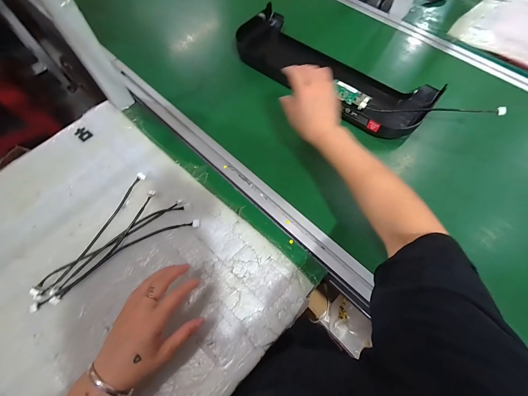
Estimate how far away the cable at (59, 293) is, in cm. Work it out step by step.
Opposite edges: (29, 310), (195, 219)
Physical size ≈ 31.0 cm
Size in pixels = √((195 - 29)² + (310 - 219)²) = 189 px
Focal length ≈ 250 px
Depth = focal length × physical size / size in pixels = 250 × 31.0 / 189 = 41.0 cm
